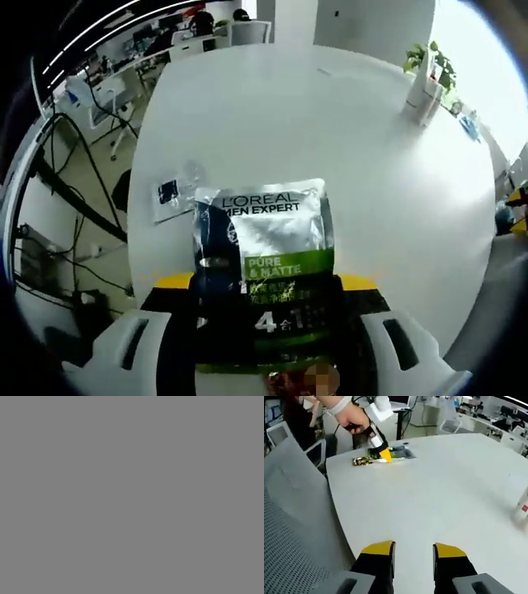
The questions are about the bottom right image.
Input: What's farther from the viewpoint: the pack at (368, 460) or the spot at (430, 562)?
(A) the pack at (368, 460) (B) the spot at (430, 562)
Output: A
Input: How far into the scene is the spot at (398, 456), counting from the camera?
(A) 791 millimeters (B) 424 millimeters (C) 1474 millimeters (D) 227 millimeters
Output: B
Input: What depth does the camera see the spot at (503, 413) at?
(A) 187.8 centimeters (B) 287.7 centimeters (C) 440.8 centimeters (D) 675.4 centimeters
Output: B
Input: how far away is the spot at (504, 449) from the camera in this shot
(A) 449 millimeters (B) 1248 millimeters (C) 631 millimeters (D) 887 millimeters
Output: C
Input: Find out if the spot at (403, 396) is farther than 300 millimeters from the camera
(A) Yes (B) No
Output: A
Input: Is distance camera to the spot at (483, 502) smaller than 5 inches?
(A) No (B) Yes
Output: A
